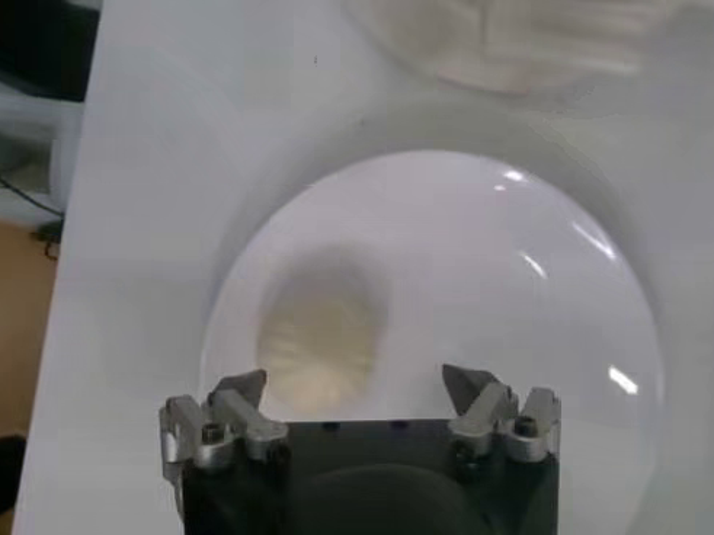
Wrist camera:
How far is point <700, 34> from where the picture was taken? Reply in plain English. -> 38.0 centimeters, roughly.
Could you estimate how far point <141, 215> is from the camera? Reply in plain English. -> It's roughly 33.8 centimeters from the lens.
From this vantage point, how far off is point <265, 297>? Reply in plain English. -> Close to 32.3 centimeters.
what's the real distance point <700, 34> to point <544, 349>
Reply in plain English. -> Roughly 27.6 centimeters in a straight line.
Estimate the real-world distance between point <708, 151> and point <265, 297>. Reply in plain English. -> About 35.4 centimeters.
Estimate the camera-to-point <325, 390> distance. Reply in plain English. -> Point <325, 390> sits about 31.9 centimeters away.
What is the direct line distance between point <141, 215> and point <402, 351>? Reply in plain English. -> About 20.9 centimeters apart.
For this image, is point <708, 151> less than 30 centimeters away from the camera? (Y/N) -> N.
